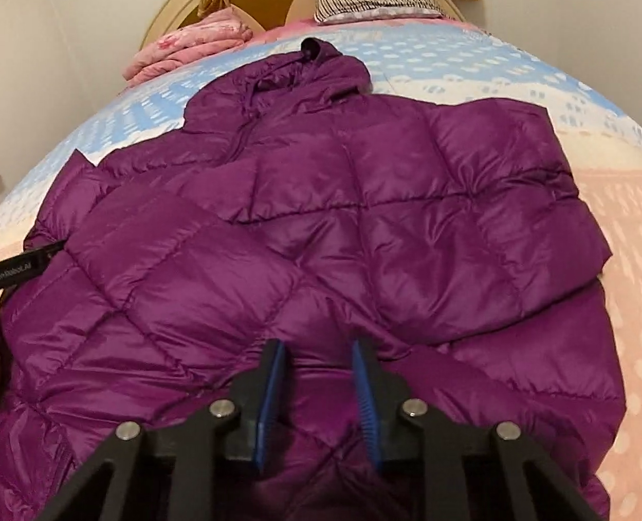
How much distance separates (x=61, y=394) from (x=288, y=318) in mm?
132

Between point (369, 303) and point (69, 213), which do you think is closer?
point (369, 303)

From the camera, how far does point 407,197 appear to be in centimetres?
17.0

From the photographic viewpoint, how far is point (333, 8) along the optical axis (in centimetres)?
104.7

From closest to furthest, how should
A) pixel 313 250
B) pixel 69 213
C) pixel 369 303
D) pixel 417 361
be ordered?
pixel 417 361 < pixel 369 303 < pixel 313 250 < pixel 69 213

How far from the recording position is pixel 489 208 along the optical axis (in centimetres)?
15.0

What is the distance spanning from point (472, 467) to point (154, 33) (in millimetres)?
2161

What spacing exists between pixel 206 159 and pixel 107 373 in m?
0.205

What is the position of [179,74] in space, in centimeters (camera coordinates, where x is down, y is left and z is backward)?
(-66.5, 49.5, -89.0)

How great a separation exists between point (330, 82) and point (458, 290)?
0.964 ft

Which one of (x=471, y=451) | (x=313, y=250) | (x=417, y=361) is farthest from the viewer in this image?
(x=313, y=250)

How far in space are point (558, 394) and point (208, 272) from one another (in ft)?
0.516

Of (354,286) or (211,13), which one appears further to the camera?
(211,13)

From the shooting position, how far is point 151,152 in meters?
0.296

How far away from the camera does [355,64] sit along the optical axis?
0.366 meters

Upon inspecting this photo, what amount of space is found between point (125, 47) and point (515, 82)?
213.3 centimetres

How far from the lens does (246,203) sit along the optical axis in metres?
0.190

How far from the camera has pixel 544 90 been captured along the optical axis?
322mm

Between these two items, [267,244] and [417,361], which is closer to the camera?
[417,361]

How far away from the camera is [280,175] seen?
0.203 metres

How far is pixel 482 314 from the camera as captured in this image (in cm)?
10.9

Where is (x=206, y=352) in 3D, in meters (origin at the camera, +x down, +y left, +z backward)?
(0.038, 0.048, -0.122)

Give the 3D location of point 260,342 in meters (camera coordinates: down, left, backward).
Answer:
(0.033, 0.024, -0.123)
